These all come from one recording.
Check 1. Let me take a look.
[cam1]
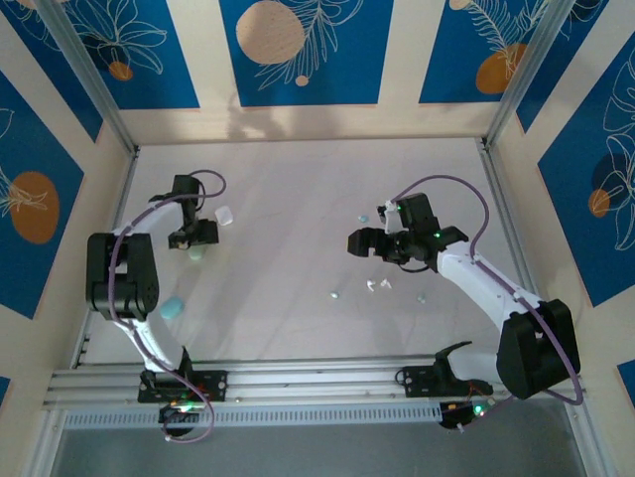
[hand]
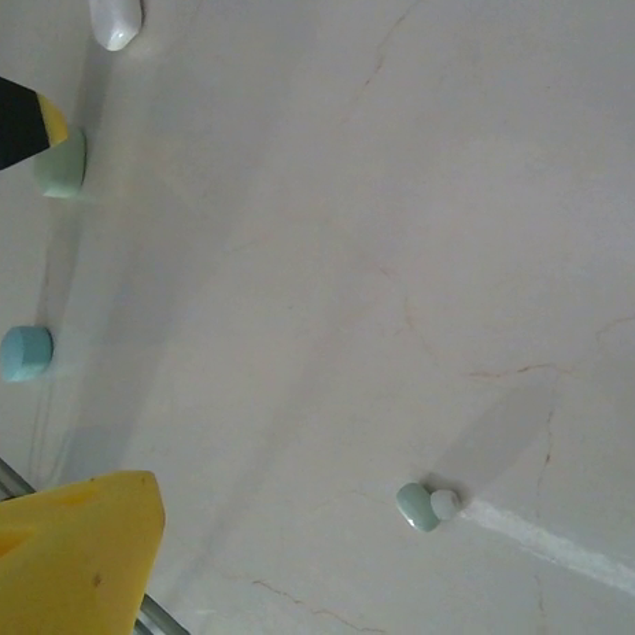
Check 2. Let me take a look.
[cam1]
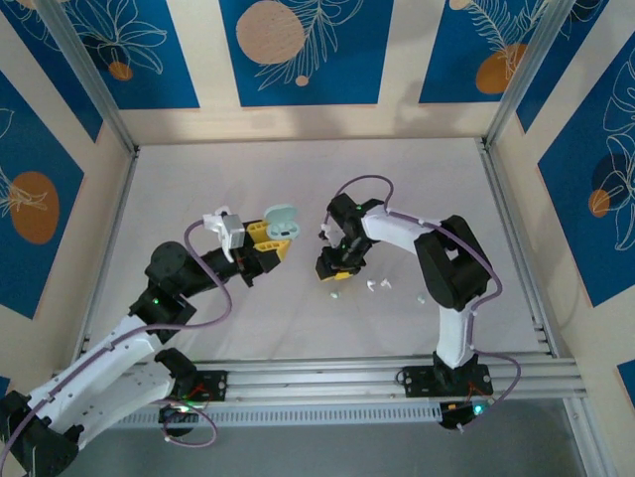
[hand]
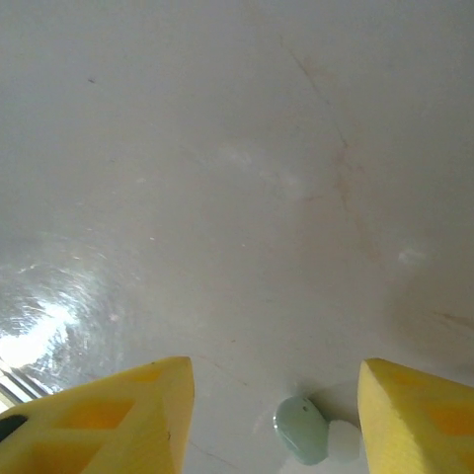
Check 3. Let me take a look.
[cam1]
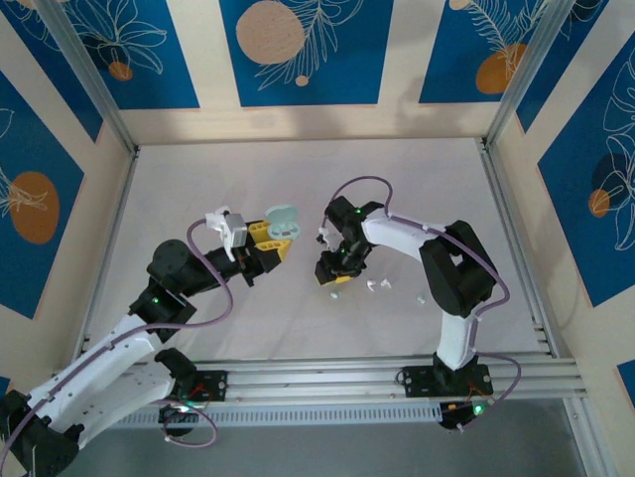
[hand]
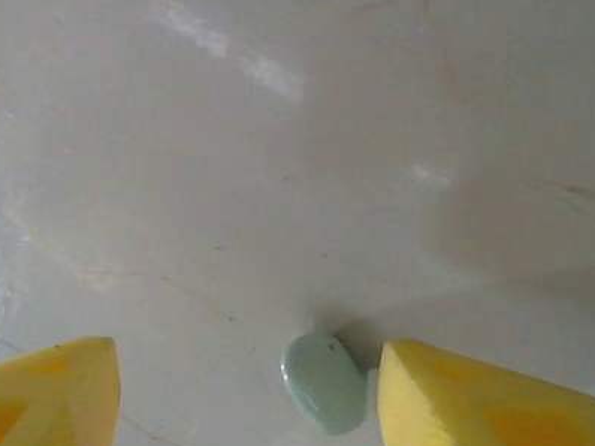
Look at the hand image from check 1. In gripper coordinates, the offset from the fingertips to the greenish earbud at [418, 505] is 0.01m right, 0.11m down and 0.10m forward.
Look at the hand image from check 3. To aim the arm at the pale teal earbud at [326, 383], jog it 0.02m right and 0.02m down.
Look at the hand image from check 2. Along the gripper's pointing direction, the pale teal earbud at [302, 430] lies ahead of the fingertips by 0.01m.
